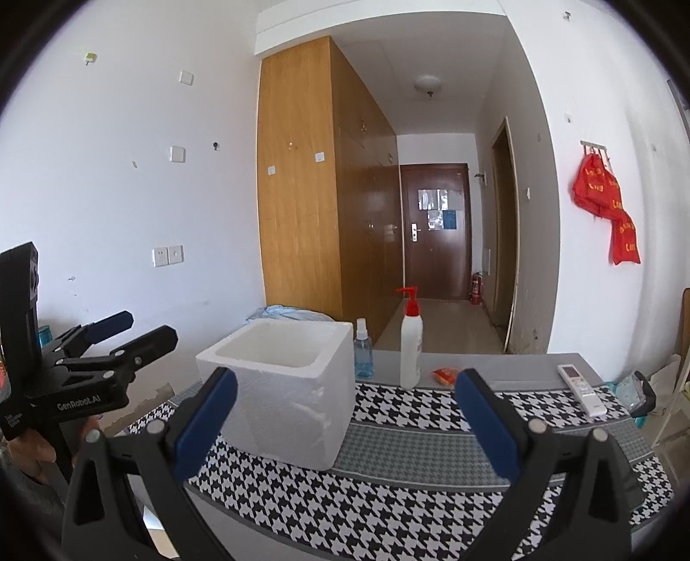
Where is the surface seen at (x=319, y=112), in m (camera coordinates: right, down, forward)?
(-0.163, -1.149, 1.388)

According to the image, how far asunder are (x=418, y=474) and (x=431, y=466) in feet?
0.08

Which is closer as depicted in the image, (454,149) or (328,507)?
(328,507)

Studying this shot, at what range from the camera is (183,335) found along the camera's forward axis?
1178 mm

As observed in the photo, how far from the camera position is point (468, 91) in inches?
75.97

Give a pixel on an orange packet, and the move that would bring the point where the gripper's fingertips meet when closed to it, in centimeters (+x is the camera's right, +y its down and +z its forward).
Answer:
(444,375), offset (20.0, 12.8, 36.1)

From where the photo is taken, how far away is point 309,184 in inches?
60.32

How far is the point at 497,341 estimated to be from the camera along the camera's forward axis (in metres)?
2.26

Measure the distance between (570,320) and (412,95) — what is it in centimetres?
260.8

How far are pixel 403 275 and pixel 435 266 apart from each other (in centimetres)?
51.9

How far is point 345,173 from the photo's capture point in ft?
5.26

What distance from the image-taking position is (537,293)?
1.36 m

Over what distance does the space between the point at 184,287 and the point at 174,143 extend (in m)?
0.77

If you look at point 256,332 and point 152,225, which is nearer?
point 256,332

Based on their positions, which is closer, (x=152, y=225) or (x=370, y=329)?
(x=152, y=225)

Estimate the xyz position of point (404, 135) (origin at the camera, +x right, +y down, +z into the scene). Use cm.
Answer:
(90.1, -242.2, 345.8)

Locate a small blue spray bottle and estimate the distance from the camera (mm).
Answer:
(363,351), 540 mm

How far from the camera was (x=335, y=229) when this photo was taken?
1547 mm

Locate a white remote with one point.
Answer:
(582, 389)

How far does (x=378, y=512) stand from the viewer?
227 millimetres
